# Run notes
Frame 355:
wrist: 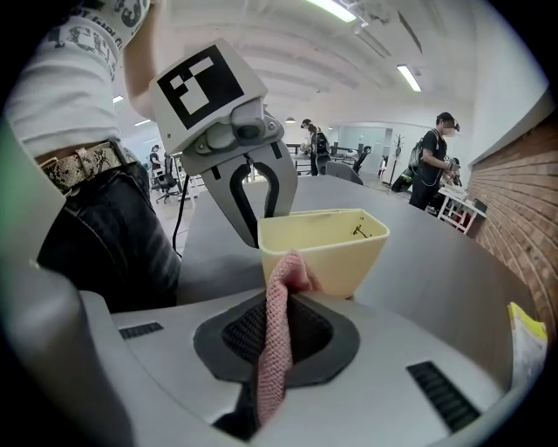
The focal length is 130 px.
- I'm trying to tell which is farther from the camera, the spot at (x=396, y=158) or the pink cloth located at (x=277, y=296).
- the spot at (x=396, y=158)
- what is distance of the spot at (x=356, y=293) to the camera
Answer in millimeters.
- roughly 154 millimetres
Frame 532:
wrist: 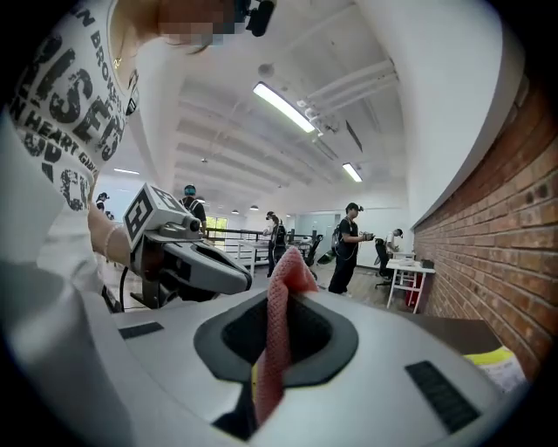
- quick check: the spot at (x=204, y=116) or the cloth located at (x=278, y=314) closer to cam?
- the cloth located at (x=278, y=314)
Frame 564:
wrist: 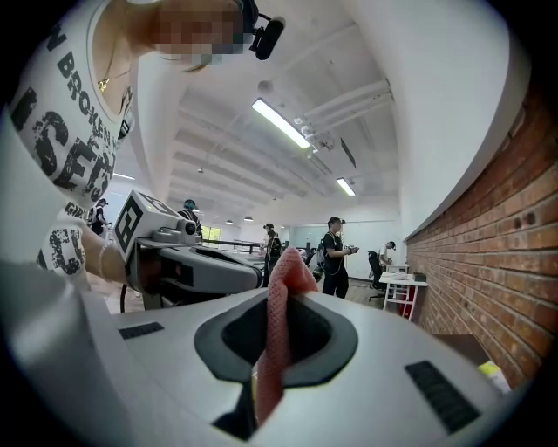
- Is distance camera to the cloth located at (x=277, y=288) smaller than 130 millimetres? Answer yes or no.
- yes
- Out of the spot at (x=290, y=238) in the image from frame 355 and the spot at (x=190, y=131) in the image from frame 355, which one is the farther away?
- the spot at (x=290, y=238) in the image from frame 355
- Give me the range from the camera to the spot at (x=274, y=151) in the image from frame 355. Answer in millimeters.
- roughly 115 millimetres
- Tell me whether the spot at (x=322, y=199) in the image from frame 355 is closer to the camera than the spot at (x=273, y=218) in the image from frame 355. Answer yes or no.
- no
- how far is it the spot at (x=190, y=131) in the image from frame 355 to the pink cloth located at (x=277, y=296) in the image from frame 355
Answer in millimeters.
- roughly 133 millimetres
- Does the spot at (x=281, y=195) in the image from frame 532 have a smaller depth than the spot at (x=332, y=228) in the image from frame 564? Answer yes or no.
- no
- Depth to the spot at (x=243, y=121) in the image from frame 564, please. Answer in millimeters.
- roughly 2248 millimetres
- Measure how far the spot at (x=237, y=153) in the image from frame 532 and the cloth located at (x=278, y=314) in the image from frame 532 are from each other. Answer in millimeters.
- roughly 4719 millimetres
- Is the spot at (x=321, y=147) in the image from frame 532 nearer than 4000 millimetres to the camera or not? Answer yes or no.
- yes
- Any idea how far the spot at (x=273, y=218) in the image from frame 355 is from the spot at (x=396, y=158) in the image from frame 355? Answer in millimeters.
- roughly 5757 millimetres
